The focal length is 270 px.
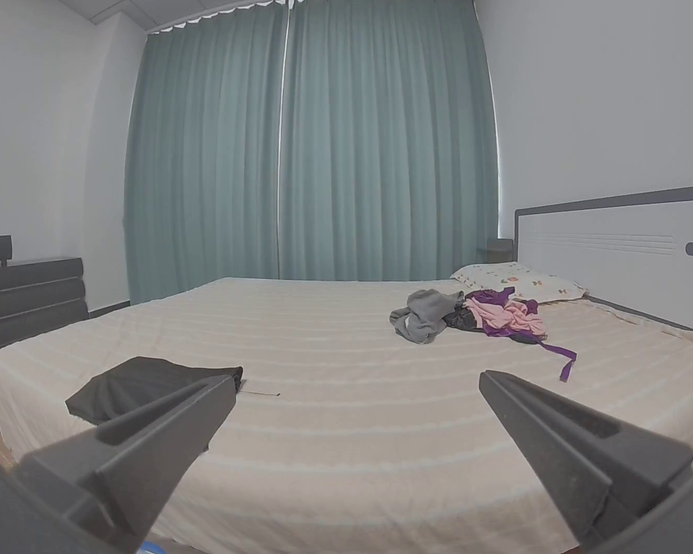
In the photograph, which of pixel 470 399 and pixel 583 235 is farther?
pixel 583 235

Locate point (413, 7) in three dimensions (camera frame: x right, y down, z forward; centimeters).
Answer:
(58.0, -230.4, 160.8)

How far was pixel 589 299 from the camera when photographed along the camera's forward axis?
0.944 metres

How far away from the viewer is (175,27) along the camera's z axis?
5.731ft

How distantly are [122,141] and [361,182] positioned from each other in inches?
91.07

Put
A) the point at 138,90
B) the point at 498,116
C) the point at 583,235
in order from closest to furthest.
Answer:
1. the point at 583,235
2. the point at 498,116
3. the point at 138,90

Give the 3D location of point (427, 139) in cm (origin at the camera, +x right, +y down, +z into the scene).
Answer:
(61.0, -101.3, 180.1)

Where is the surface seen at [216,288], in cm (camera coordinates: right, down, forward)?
(-73.2, 7.7, 143.7)

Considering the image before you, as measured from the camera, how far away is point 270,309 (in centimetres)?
107.1

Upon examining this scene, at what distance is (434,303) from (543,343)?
13.22 inches

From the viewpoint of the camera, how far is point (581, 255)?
999mm

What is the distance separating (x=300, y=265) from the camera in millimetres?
2024

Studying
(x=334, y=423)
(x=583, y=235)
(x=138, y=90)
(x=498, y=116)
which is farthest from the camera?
(x=138, y=90)

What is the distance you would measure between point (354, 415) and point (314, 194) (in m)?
1.728

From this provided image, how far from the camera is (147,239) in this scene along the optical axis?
208.3 cm

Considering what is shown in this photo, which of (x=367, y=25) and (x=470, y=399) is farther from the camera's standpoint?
(x=367, y=25)

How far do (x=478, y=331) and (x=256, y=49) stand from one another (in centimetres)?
259.7

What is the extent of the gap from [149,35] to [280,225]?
2.684m

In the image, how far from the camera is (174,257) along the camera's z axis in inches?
82.26

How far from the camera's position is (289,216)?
6.459 ft

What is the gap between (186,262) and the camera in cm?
208.9

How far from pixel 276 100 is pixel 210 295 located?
5.218ft

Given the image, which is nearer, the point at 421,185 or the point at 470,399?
the point at 470,399
